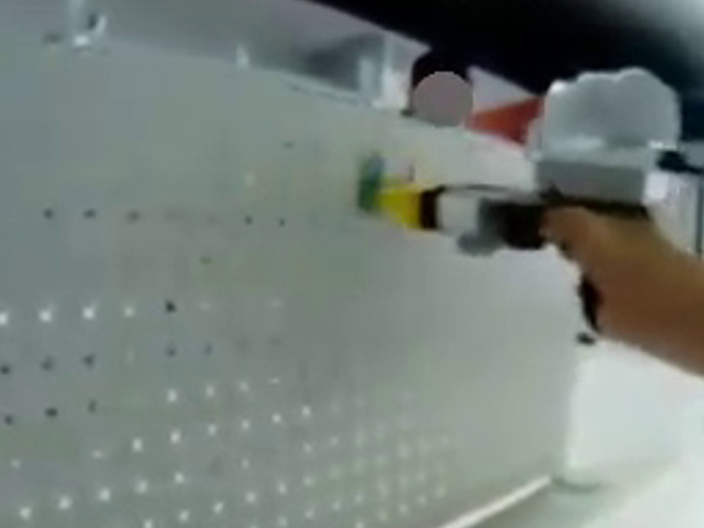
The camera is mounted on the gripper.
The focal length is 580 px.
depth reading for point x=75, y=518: 292 mm
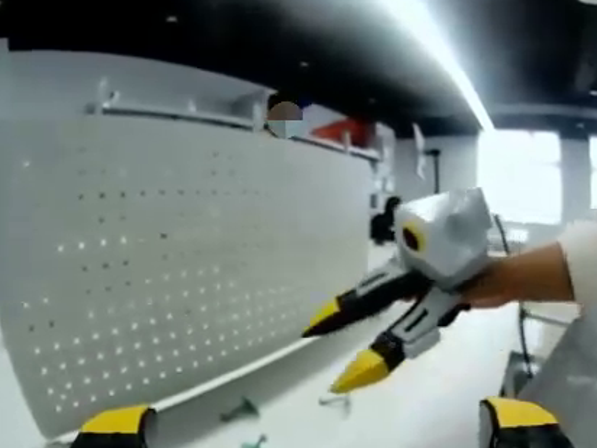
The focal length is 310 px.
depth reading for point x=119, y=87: 2341 mm
